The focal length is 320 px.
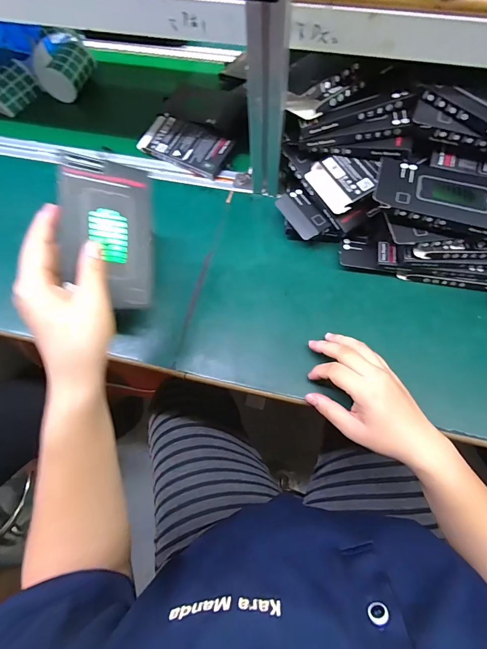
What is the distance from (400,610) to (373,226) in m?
0.385

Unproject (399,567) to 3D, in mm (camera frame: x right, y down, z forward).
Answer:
(114, 175, 236)

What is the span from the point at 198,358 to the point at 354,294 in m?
0.221

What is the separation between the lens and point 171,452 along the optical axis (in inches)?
22.13

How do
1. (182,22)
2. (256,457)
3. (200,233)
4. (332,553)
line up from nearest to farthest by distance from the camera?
(332,553) < (182,22) < (200,233) < (256,457)

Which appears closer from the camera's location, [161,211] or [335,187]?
[335,187]

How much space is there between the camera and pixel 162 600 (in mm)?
234

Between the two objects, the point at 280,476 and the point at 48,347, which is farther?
the point at 280,476

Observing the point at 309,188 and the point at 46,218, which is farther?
the point at 309,188

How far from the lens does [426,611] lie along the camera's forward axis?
8.14 inches

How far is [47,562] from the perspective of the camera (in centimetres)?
28.3

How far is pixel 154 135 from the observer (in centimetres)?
53.3

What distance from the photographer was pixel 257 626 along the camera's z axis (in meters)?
0.202

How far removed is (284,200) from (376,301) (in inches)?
7.38

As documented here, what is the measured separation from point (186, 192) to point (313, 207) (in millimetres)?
204

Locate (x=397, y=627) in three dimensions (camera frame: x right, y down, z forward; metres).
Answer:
(0.091, 0.176, 0.192)

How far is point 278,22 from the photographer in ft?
0.969

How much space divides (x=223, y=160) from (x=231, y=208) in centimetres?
8.6

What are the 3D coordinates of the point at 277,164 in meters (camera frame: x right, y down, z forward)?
(0.049, -0.225, 0.439)

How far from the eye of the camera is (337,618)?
20.4cm

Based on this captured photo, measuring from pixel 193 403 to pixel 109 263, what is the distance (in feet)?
1.236

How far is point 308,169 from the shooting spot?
0.421 metres

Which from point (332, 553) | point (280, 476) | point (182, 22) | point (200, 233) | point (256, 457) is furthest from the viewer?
point (280, 476)
